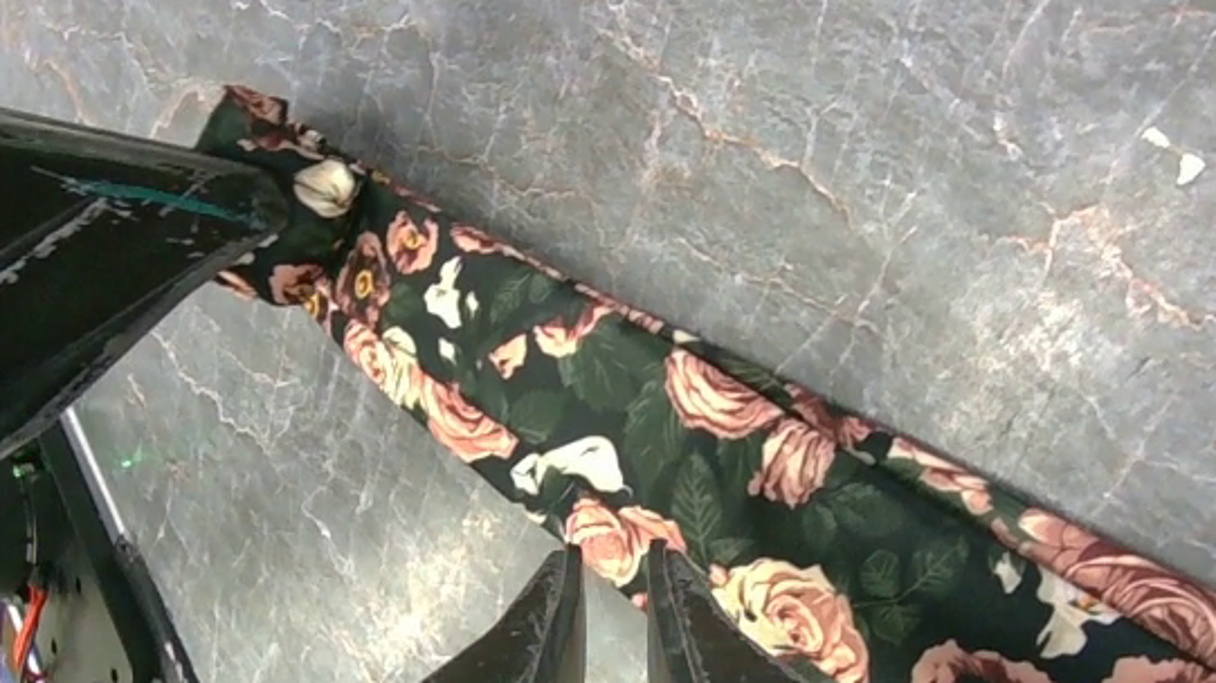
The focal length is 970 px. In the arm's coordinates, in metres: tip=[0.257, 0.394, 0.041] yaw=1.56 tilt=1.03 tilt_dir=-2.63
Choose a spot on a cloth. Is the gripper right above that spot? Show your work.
Cloth: at (990, 625)
Going straight down, the gripper lands at: (731, 545)
Offset right in the image ~ 0.051 m
Offset up in the image ~ -0.004 m
Image right, in the arm's axes = (cos(yaw), sin(yaw)) = (cos(1.56), sin(1.56)) = (0.011, 1.000)
Image up, in the arm's axes = (-sin(yaw), cos(yaw)) = (-1.000, 0.011)
Move = offset right * image right + offset up * image up = 0.051 * (0.011, 1.000) + (-0.004) * (-1.000, 0.011) = (0.005, 0.051) m
Goal = tip + move = (0.257, 0.394) + (0.005, 0.051) = (0.262, 0.445) m
Length of the move = sqrt(0.005**2 + 0.051**2) = 0.051 m
Lined up (within 0.02 m)? 0.051 >= 0.02, so no
